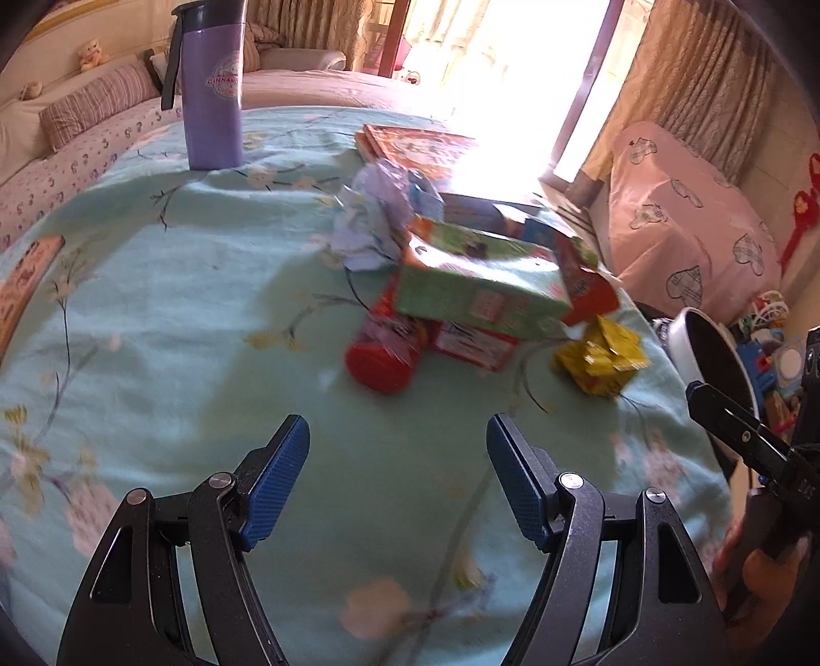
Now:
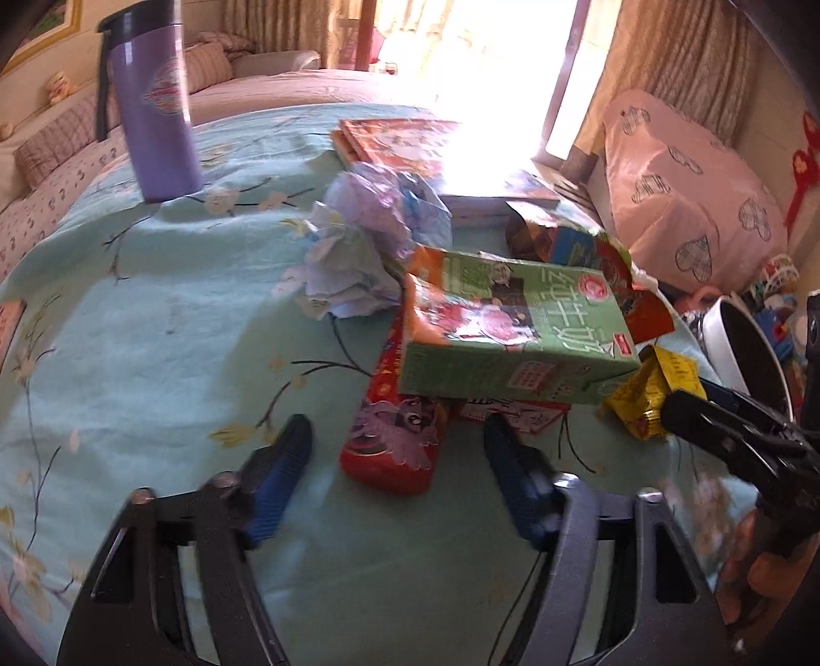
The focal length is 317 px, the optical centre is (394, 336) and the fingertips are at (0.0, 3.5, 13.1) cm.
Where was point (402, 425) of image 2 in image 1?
[394, 332]
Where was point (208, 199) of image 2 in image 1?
[250, 174]
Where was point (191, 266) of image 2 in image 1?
[233, 222]
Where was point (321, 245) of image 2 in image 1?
[346, 214]
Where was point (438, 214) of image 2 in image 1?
[435, 202]
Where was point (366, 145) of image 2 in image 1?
[385, 147]
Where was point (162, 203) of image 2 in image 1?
[209, 172]
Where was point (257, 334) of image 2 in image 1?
[286, 275]
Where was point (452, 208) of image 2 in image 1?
[448, 203]
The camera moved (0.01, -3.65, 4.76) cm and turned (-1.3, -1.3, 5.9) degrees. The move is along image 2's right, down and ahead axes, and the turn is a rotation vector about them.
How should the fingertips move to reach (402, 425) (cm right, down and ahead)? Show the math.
In image 1: (394, 332)
Lens distortion: small
With the camera's turn undone = (394, 332) rotated by (1.3, 1.3, -5.9) degrees = (400, 324)
Parallax in y = 324 − 425 = -101 px
Pixels from centre = 324 − 336 = -12 px
Depth = (focal length × move down − pixels from centre × move ahead) / parallax = (317 × (-3.65) − (-12) × 4.76) / (-101) = (-1157.05 − (-57.12)) / (-101) = -1099.93 / (-101) = 10.9 cm
Right of the camera = (x − centre x) × depth / focal length = (402 − 394) × 10.9 / 317 = 0.3 cm
Down from the camera = (y − centre y) × depth / focal length = (425 − 336) × 10.9 / 317 = 3.1 cm
Offset = (right, down, depth) − fingertips = (0.3, 3.1, 10.9) − (0.0, 3.5, 13.1) = (0.3, -0.4, -2.2) cm
Between the fingers? yes
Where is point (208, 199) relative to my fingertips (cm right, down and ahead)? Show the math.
In image 1: (250, 174)
Lens distortion: too large to triangulate
Depth ≈ 20.2 cm
Right of the camera ≈ -14.8 cm
Down from the camera ≈ -10.8 cm
Offset = (right, down, depth) − fingertips = (-14.8, -10.8, 20.2) − (0.0, 3.5, 13.1) = (-14.8, -14.3, 7.1) cm
Between the fingers? no
